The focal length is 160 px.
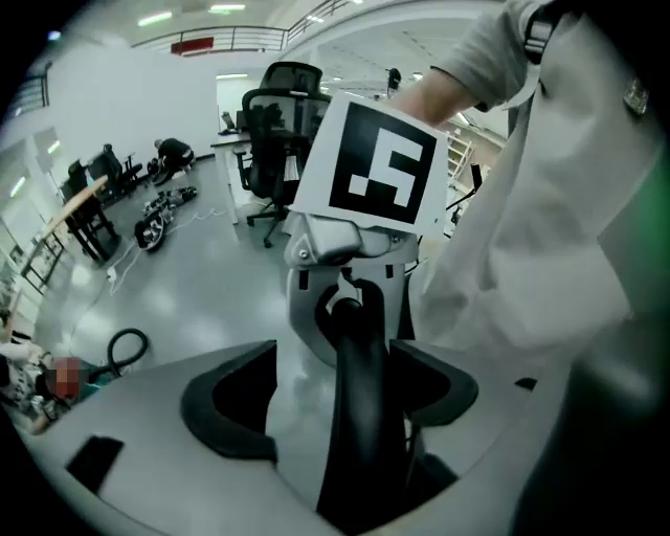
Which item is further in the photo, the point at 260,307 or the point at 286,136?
the point at 260,307

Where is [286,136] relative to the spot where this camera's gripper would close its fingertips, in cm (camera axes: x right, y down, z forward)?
(-28.7, -79.4, 63.5)

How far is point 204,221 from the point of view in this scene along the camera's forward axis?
54.44 inches

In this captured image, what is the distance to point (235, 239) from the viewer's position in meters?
1.303

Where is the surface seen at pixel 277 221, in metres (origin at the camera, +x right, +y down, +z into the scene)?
(-0.507, -0.387, 1.340)

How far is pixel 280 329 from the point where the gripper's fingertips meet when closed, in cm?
93.3

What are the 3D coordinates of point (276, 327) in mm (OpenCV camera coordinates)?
(-359, 387, 911)

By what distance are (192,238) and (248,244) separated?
63.0 centimetres

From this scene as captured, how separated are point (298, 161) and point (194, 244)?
120.9 cm

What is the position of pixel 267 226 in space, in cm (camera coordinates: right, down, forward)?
(-66.9, -38.0, 148.3)

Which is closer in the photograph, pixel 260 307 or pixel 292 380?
pixel 292 380

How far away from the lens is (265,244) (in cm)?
124.1

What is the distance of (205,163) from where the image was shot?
2.537m

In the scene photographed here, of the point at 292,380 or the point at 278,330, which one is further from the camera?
the point at 278,330

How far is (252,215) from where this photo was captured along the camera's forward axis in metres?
1.370

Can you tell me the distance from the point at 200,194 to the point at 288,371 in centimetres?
245.8

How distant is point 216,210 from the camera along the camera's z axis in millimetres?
1519

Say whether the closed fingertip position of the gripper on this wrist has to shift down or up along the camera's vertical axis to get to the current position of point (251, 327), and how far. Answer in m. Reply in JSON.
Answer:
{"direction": "down", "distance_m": 0.333}

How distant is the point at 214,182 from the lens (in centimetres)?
196.8

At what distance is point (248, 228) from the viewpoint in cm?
141.4

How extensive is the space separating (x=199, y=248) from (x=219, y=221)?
0.404 m

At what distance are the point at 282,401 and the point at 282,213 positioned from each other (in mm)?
1395

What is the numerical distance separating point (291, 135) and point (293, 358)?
1295 millimetres

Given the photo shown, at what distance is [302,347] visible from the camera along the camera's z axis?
0.867m
